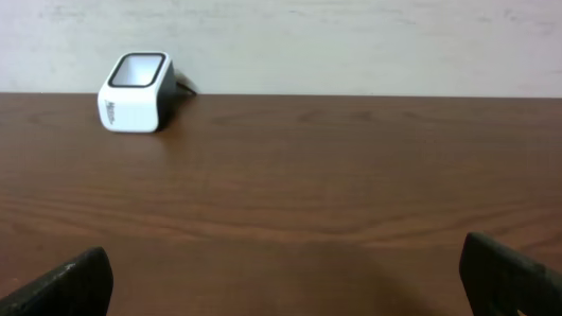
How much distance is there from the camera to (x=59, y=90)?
0.616 m

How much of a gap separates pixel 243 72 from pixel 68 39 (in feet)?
0.986

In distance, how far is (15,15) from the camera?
1.808 feet

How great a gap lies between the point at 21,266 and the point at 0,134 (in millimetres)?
305

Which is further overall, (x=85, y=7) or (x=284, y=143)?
(x=85, y=7)

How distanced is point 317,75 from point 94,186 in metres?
0.369

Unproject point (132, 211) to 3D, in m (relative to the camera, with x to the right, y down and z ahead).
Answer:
(-0.152, 0.054, 0.350)

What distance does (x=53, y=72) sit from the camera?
0.598 meters

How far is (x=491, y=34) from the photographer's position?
52.0cm

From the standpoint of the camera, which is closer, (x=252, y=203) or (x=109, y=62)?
(x=252, y=203)

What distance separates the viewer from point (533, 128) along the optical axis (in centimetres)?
48.0

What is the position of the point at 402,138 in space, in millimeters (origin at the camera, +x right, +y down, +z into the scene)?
(163, -27, 464)

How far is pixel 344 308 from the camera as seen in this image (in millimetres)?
256

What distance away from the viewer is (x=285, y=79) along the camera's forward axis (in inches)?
22.71

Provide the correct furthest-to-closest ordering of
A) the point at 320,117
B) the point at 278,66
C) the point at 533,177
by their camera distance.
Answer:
the point at 278,66
the point at 320,117
the point at 533,177

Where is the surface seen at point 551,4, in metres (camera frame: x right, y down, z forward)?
(0.395, -0.224, 0.494)

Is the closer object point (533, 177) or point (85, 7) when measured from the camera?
point (533, 177)

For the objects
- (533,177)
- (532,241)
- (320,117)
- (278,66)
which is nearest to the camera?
(532,241)

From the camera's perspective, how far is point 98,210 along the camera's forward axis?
35.2cm

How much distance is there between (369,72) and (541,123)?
0.838ft

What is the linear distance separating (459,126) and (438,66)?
0.121 metres

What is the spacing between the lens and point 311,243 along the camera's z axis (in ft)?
1.015

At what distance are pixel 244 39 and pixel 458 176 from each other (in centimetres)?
36.9
